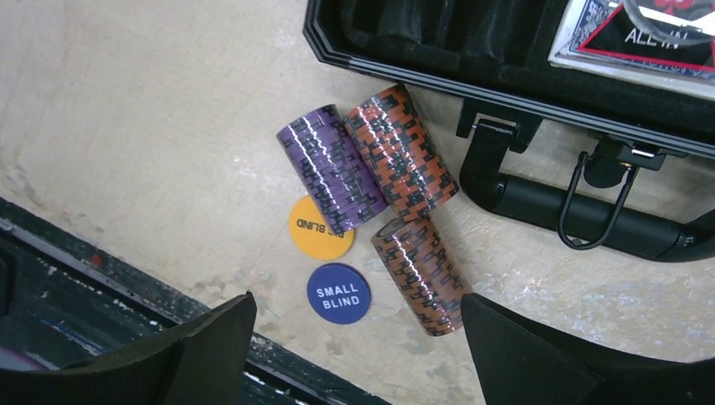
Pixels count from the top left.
> Give a pixel on a card deck, and its distance along the optical axis in centimetres.
<588, 20>, 16.1 cm
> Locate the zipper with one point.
not in view
> Width of the blue button at <340, 292> greater than 3.3 cm? Return a boolean.
true
> how far away is the yellow button at <314, 230> from the camera in this shot
25.4 cm
